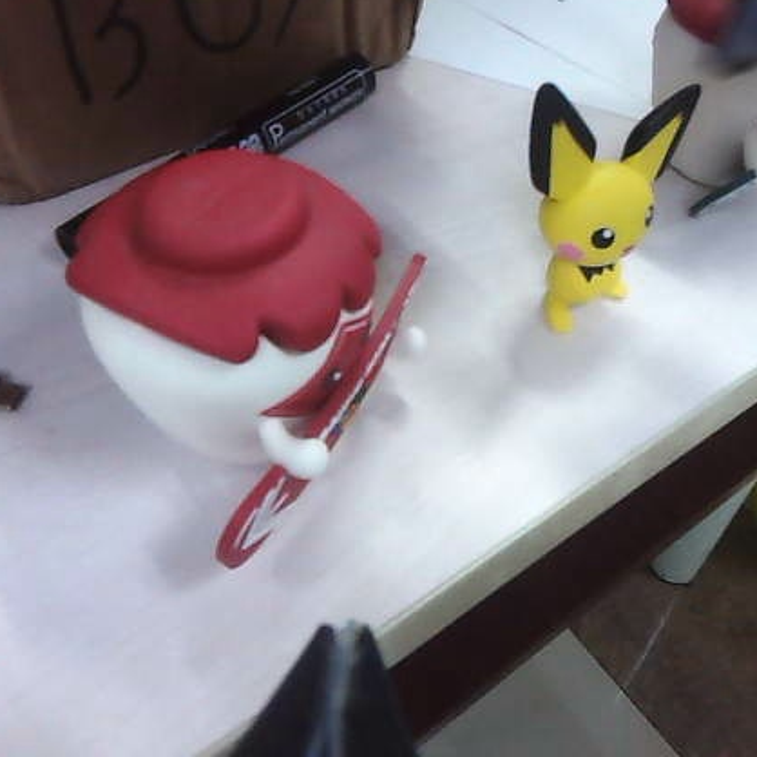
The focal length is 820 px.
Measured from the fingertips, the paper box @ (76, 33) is 22.5 centimetres away.
